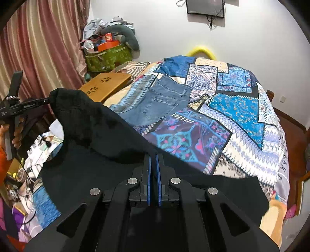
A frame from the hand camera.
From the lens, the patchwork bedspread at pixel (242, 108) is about 34.2 cm away.
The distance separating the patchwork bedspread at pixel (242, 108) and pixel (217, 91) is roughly 20.7 cm.
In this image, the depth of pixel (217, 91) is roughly 51.6 cm.
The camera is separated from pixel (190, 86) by 54.8 cm.
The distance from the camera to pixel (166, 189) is 7.2 cm.
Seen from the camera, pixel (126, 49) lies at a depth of 138.4 cm.
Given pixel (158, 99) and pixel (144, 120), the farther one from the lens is pixel (158, 99).
